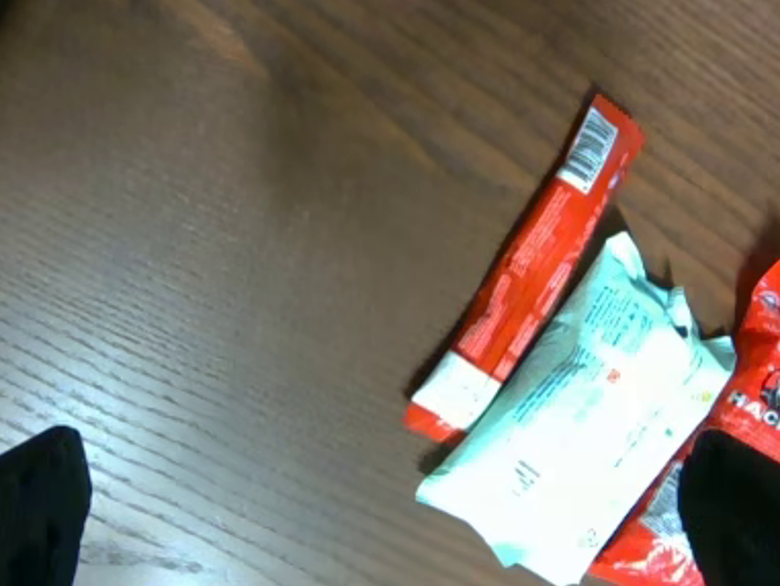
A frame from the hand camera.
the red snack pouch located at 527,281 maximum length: 0.154m
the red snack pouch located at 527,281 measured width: 0.028m
